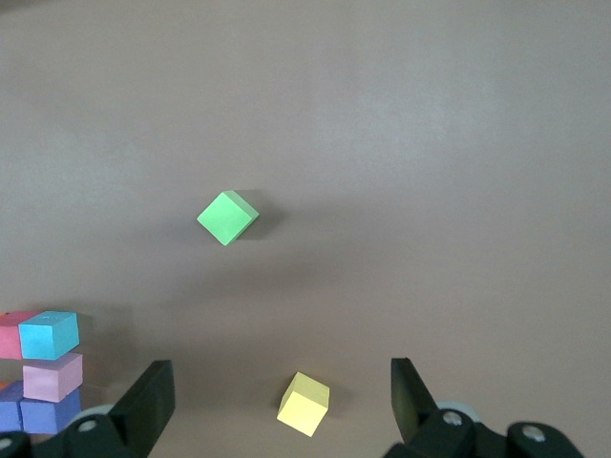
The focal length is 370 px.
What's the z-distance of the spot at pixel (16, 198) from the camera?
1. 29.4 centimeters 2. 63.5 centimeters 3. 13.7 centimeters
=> 2.
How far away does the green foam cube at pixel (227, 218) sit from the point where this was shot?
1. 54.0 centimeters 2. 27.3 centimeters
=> 1.
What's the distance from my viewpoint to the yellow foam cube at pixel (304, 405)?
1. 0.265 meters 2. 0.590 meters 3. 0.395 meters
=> 2.
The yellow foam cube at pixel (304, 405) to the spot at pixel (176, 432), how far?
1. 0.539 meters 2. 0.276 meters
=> 2.
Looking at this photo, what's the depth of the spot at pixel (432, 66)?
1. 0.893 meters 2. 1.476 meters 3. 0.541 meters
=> 3.
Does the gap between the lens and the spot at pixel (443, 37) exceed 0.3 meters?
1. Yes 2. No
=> 1.
